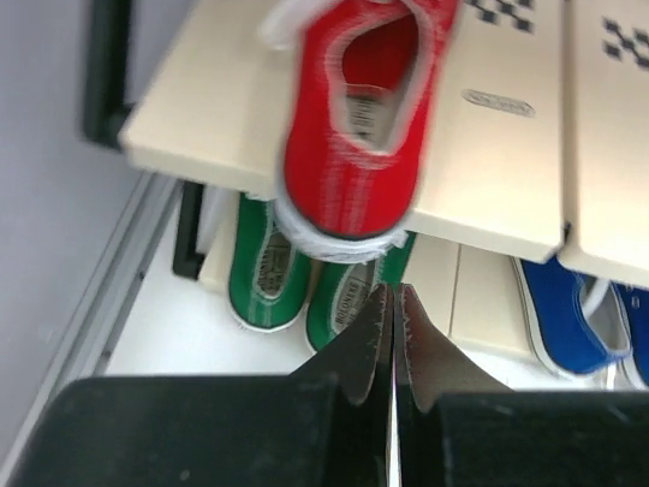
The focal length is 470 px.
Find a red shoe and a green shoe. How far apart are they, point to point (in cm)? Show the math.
Red shoe: pixel (375, 16), depth ≈ 20.0 cm
Green shoe: pixel (268, 272), depth ≈ 36.0 cm
Difference across the image ≈ 15.0 cm
Depth difference = 36.0 − 20.0 = 16.0 cm
Straight-line distance = √(difference across the image² + depth difference²) = √(15.0² + 16.0²) = 21.9 cm
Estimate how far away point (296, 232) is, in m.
0.198
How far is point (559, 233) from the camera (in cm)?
24.6
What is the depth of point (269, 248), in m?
0.372
